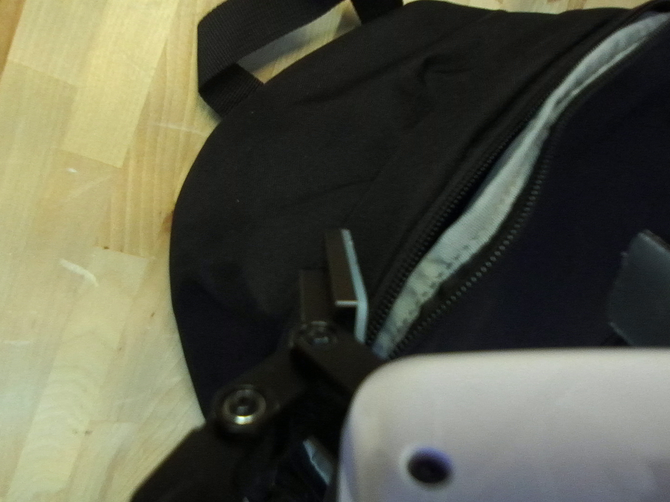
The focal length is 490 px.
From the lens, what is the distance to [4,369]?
21.7cm

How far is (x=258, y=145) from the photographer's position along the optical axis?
0.22m

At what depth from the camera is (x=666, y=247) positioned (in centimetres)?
14.8

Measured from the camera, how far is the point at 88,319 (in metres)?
0.23

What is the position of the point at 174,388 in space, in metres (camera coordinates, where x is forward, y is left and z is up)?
(0.275, 0.093, -0.079)

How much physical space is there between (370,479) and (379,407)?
14mm

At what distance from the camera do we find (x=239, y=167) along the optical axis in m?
0.22

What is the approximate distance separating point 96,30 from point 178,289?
0.12 meters

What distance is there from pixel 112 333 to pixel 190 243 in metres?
0.07

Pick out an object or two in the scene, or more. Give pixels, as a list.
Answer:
- dark-toothed zipper (519, 200)

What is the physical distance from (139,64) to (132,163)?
4.5cm

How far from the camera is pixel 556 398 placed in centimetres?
8.2

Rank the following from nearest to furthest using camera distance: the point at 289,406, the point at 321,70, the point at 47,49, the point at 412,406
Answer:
the point at 412,406, the point at 289,406, the point at 47,49, the point at 321,70

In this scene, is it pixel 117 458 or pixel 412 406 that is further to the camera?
pixel 117 458

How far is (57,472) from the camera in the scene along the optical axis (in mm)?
249

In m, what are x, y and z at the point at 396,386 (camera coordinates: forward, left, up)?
(0.087, -0.010, -0.024)

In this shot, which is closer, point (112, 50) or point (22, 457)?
point (112, 50)

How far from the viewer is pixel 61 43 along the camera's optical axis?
0.631ft
